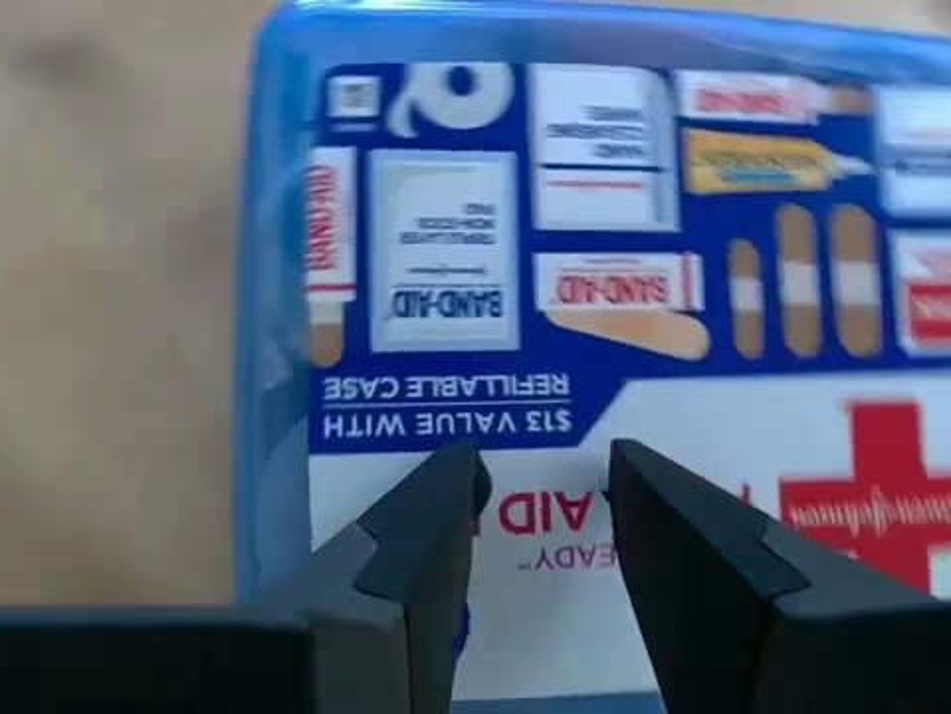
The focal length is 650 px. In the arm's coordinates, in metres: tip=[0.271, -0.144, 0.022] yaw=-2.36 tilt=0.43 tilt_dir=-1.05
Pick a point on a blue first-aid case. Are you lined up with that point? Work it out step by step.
Blue first-aid case: pixel (652, 227)
Where the gripper would land: (545, 469)
Error right in the picture ~ 0.017 m
Error up in the picture ~ 0.041 m
Picture right, in the arm's axes = (cos(yaw), sin(yaw)) = (cos(-2.36), sin(-2.36)) = (-0.710, -0.704)
Picture up, in the arm's axes = (-sin(yaw), cos(yaw)) = (0.704, -0.710)
Move = error right * picture right + error up * picture up = 0.017 * (-0.710, -0.704) + 0.041 * (0.704, -0.710) = (0.017, -0.041) m
Goal = tip + move = (0.271, -0.144) + (0.017, -0.041) = (0.288, -0.185) m
Distance to move = sqrt(0.017**2 + (-0.041)**2) = 0.044 m
Lined up (within 0.02 m)? 0.044 >= 0.02, so no
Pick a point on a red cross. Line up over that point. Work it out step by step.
Red cross: pixel (900, 512)
Where the gripper would land: (545, 469)
Error right in the picture ~ 0.061 m
Error up in the picture ~ -0.007 m
Picture right, in the arm's axes = (cos(yaw), sin(yaw)) = (cos(-2.36), sin(-2.36)) = (-0.710, -0.704)
Picture up, in the arm's axes = (-sin(yaw), cos(yaw)) = (0.704, -0.710)
Move = error right * picture right + error up * picture up = 0.061 * (-0.710, -0.704) + (-0.007) * (0.704, -0.710) = (-0.048, -0.038) m
Goal = tip + move = (0.271, -0.144) + (-0.048, -0.038) = (0.223, -0.182) m
Distance to move = sqrt((-0.048)**2 + (-0.038)**2) = 0.061 m
Lined up to begin with (within 0.02 m)? 0.061 >= 0.02, so no
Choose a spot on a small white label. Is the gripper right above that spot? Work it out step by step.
Small white label: pixel (440, 227)
Where the gripper would land: (545, 469)
Error right in the picture ~ -0.019 m
Error up in the picture ~ 0.040 m
Picture right, in the arm's axes = (cos(yaw), sin(yaw)) = (cos(-2.36), sin(-2.36)) = (-0.710, -0.704)
Picture up, in the arm's axes = (-sin(yaw), cos(yaw)) = (0.704, -0.710)
Move = error right * picture right + error up * picture up = -0.019 * (-0.710, -0.704) + 0.040 * (0.704, -0.710) = (0.042, -0.015) m
Goal = tip + move = (0.271, -0.144) + (0.042, -0.015) = (0.313, -0.159) m
Distance to move = sqrt(0.042**2 + (-0.015)**2) = 0.045 m
Lined up (within 0.02 m)? 0.045 >= 0.02, so no
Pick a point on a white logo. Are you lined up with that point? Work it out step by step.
White logo: pixel (468, 108)
Where the gripper would land: (545, 469)
Error right in the picture ~ -0.014 m
Error up in the picture ~ 0.061 m
Picture right, in the arm's axes = (cos(yaw), sin(yaw)) = (cos(-2.36), sin(-2.36)) = (-0.710, -0.704)
Picture up, in the arm's axes = (-sin(yaw), cos(yaw)) = (0.704, -0.710)
Move = error right * picture right + error up * picture up = -0.014 * (-0.710, -0.704) + 0.061 * (0.704, -0.710) = (0.053, -0.033) m
Goal = tip + move = (0.271, -0.144) + (0.053, -0.033) = (0.324, -0.177) m
Distance to move = sqrt(0.053**2 + (-0.033)**2) = 0.062 m
Lined up (within 0.02 m)? 0.062 >= 0.02, so no
